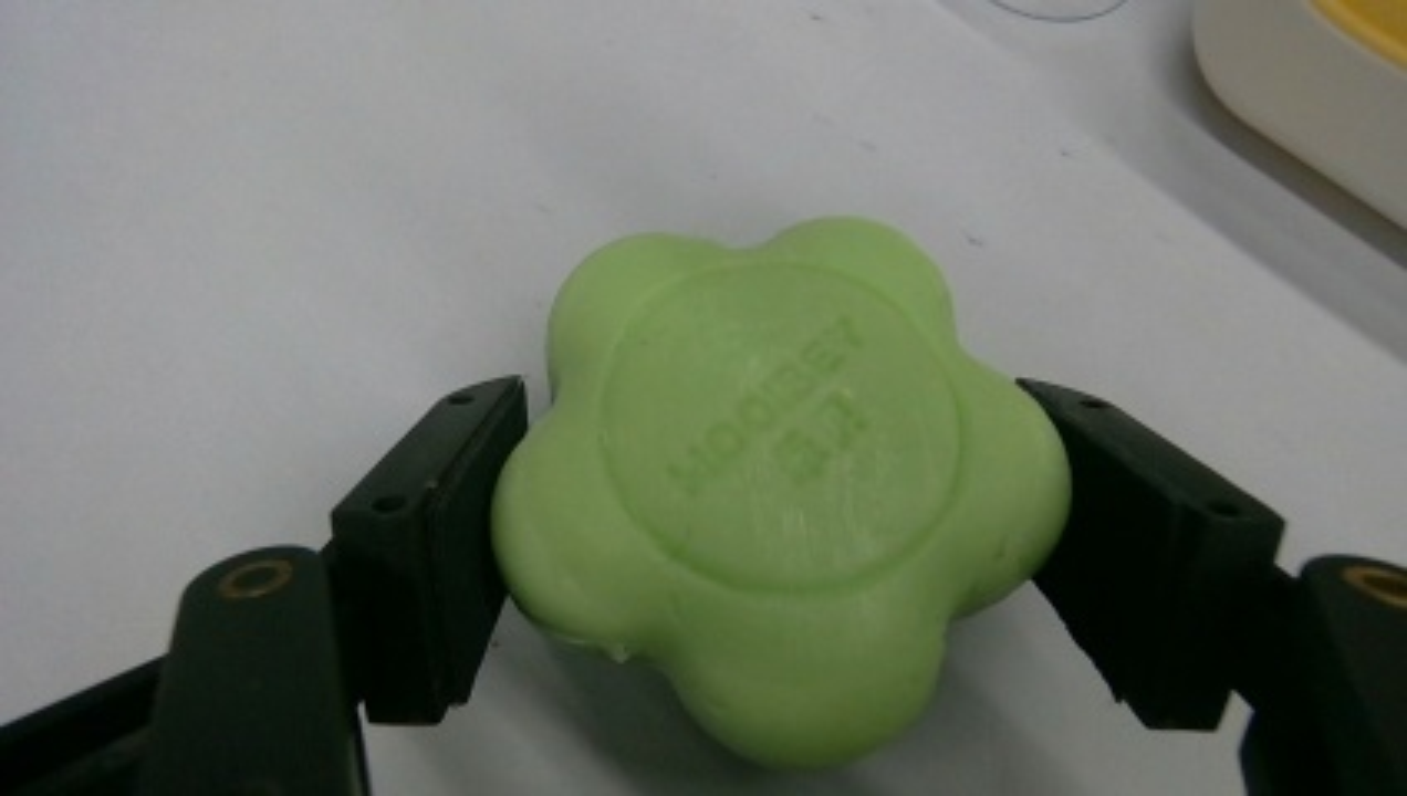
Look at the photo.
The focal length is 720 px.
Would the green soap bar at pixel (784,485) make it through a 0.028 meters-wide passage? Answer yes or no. No
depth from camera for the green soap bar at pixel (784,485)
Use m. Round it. 0.07 meters
